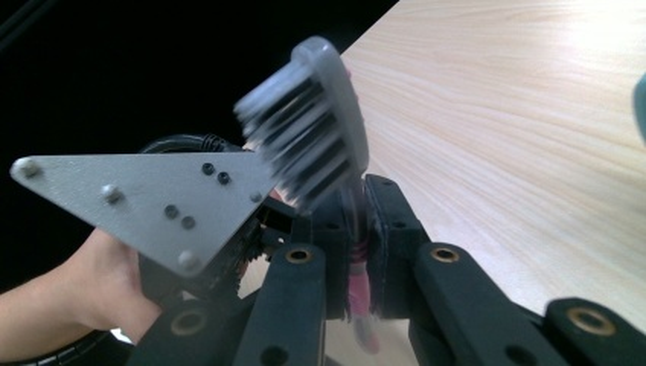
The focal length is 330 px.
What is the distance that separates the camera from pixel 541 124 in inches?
10.40

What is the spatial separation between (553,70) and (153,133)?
891 mm

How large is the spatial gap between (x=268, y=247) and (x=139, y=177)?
0.082m

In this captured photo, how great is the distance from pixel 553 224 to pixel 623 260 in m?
0.039

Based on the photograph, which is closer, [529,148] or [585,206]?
[585,206]

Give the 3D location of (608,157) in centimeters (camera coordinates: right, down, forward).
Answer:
(19.3, -1.7, 22.1)

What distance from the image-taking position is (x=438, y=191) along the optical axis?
0.281 metres

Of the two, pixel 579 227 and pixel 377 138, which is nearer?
pixel 579 227

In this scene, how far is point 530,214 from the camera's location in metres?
0.227

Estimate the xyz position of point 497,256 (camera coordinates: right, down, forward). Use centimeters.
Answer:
(11.8, 5.0, 22.2)

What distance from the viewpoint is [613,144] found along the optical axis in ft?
0.738

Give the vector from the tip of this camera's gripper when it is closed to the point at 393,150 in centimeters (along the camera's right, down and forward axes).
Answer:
(6.5, -4.0, 22.9)

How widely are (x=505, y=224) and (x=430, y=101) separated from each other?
0.171m

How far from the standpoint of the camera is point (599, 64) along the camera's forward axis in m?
0.268

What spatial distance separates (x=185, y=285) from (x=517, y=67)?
1.107ft

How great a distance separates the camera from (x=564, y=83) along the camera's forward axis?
27.6 centimetres

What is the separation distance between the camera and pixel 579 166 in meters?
0.228

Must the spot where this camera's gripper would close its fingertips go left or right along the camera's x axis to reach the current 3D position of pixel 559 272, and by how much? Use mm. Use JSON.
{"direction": "right", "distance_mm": 134}

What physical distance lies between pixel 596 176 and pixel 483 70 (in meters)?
0.164

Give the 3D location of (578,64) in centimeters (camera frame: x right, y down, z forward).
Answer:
(21.7, -10.0, 27.9)

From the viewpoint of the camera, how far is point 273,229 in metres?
0.190

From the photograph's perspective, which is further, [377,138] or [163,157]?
[377,138]

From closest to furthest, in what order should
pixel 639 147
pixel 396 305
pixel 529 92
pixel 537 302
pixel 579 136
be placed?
pixel 396 305 < pixel 537 302 < pixel 639 147 < pixel 579 136 < pixel 529 92

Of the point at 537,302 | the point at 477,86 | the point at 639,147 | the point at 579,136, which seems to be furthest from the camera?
the point at 477,86

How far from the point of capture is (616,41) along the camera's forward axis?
272mm

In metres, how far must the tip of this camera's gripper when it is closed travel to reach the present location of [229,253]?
0.083

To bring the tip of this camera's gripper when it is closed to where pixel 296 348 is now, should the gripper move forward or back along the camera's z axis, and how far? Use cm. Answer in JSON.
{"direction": "back", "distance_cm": 6.4}
